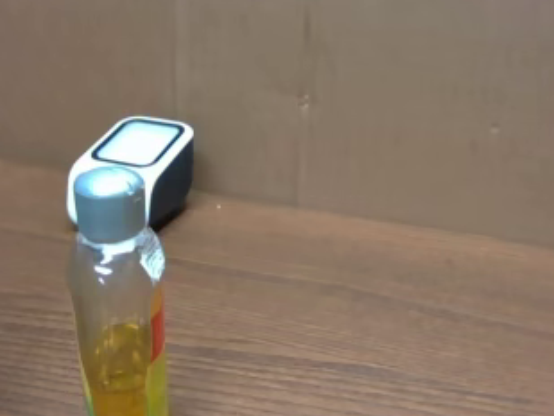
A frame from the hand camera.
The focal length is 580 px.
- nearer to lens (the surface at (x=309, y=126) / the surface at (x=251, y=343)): the surface at (x=251, y=343)
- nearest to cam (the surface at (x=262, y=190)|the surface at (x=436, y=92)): the surface at (x=436, y=92)
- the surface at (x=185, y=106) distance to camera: 66.1 cm
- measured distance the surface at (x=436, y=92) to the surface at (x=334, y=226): 17.0 cm
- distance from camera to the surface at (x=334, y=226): 61.4 cm
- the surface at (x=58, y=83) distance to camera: 70.1 cm
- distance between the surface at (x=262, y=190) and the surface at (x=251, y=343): 27.3 cm
